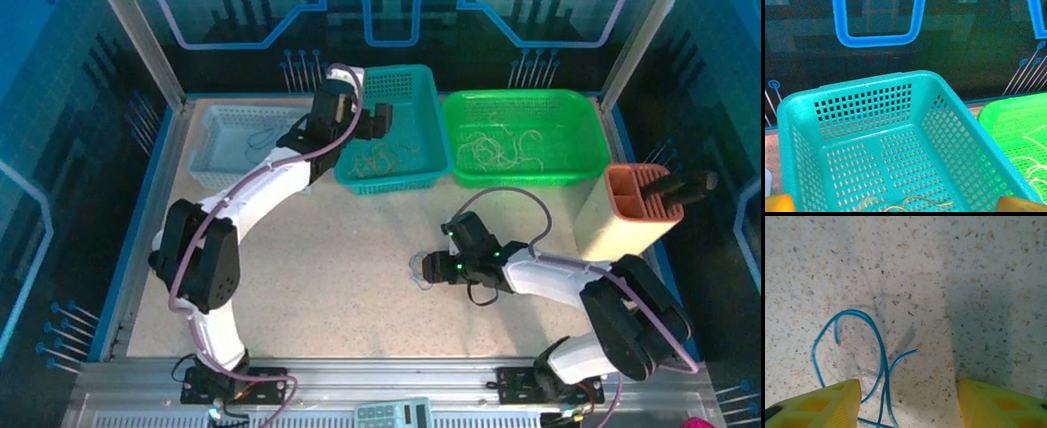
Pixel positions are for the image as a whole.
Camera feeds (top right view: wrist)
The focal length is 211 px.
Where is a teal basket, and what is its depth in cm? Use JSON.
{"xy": [864, 87], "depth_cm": 33.5}
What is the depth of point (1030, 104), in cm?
36.4
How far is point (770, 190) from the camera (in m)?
0.239
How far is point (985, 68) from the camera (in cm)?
44.1
